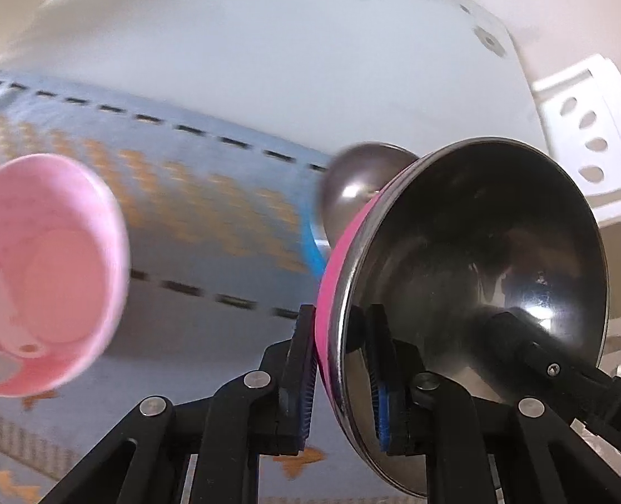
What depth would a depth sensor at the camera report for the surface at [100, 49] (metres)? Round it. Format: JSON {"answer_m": 0.24}
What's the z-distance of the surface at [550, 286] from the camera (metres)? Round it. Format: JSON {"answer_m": 0.12}
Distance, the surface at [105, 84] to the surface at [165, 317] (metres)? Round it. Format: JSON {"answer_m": 0.21}
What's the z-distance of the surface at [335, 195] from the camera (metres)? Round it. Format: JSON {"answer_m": 0.21}
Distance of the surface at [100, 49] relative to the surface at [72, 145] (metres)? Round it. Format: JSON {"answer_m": 0.11}
